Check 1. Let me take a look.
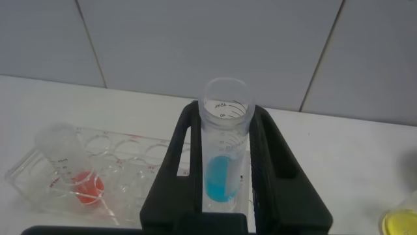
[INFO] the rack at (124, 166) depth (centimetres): 27
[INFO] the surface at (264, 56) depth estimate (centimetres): 35
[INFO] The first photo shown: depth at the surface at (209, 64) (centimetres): 37
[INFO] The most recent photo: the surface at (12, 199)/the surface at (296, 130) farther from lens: surface at (296, 130)
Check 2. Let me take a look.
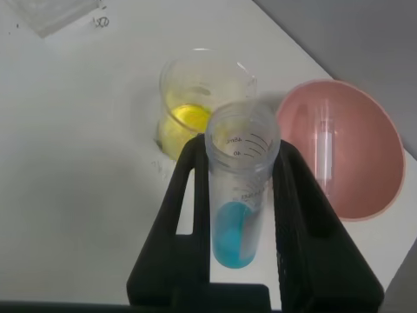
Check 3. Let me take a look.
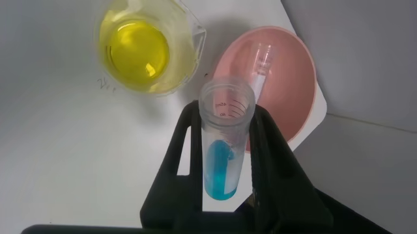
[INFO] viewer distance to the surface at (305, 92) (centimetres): 28
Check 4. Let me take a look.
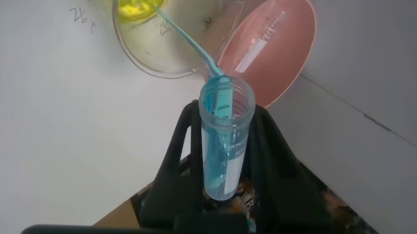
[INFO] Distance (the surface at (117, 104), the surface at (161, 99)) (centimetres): 6
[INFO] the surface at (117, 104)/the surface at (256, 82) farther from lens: surface at (256, 82)
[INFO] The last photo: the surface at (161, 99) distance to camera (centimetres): 29
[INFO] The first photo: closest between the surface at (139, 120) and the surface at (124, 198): surface at (124, 198)
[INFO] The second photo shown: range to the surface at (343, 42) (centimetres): 35
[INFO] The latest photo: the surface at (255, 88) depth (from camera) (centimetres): 31
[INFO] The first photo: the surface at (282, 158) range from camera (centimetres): 9
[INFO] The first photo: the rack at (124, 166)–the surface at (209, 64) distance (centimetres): 22
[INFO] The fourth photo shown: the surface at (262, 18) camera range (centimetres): 23
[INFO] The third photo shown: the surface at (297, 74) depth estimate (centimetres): 28
